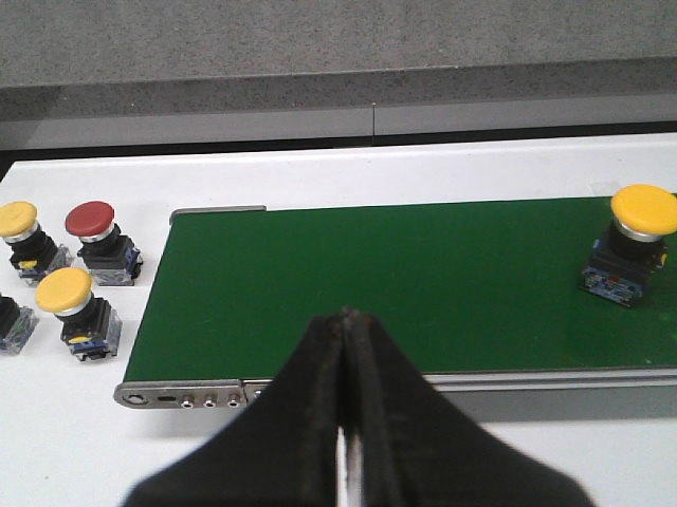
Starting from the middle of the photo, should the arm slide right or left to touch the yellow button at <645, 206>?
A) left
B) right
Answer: B)
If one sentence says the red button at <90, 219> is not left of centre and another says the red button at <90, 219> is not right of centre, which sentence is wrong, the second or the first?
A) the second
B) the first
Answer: B)
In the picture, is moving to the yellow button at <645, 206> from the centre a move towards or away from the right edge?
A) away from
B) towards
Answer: B)
